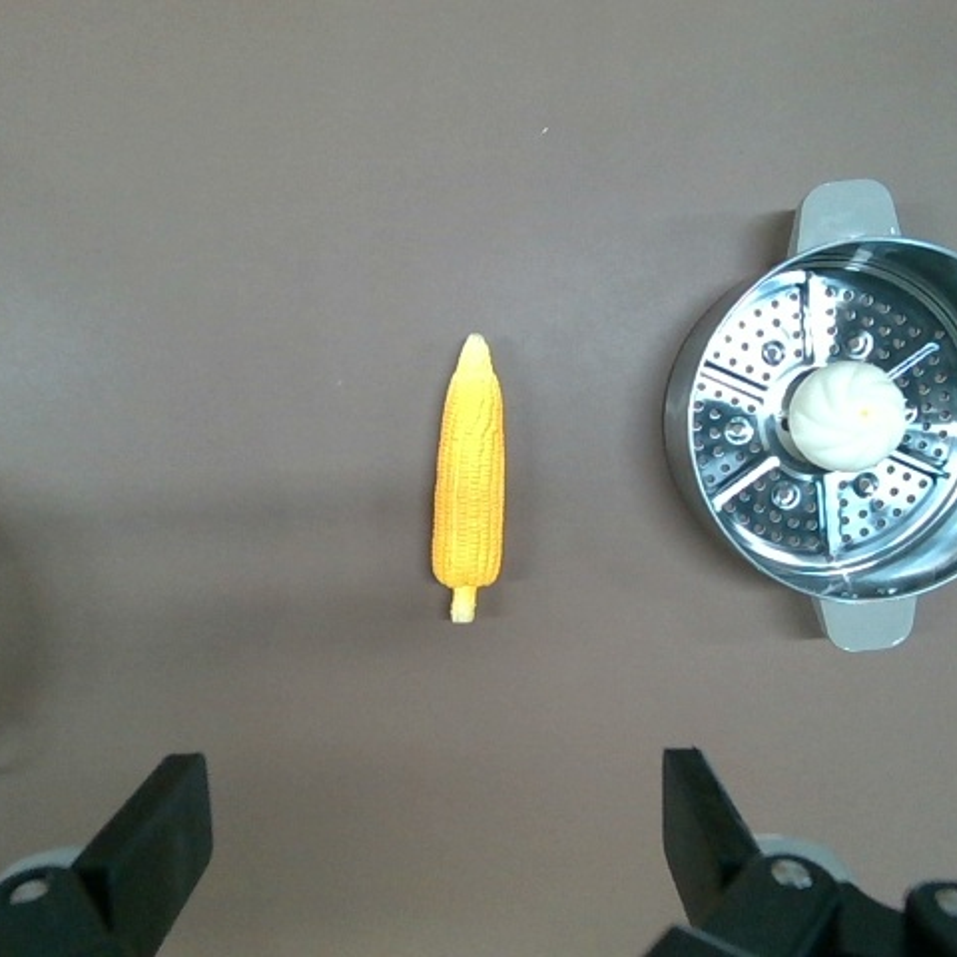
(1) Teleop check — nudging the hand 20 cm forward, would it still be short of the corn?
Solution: yes
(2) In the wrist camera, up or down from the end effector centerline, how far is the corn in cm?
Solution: up 3.3
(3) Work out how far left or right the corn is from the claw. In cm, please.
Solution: right 0.3
